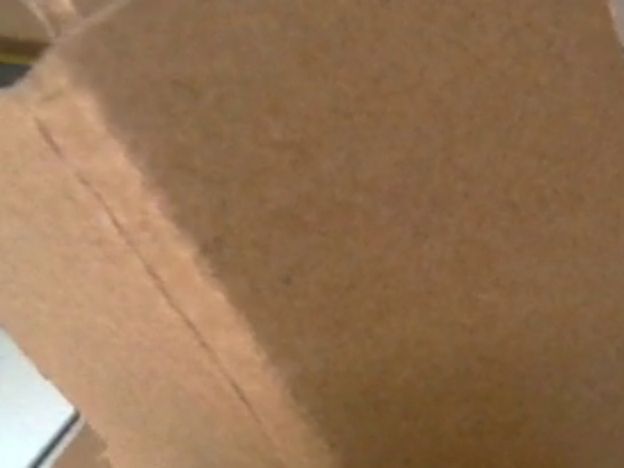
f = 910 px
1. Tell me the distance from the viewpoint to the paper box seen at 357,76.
approximately 0.064 metres
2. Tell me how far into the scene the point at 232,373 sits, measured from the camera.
approximately 0.069 metres
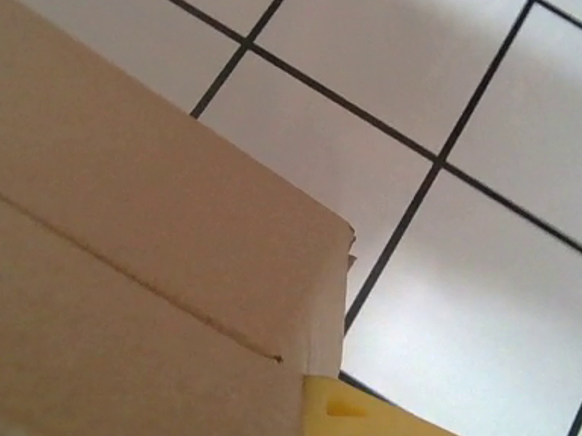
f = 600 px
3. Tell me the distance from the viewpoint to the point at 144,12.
approximately 0.262 metres
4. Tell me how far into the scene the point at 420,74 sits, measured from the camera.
approximately 0.270 metres
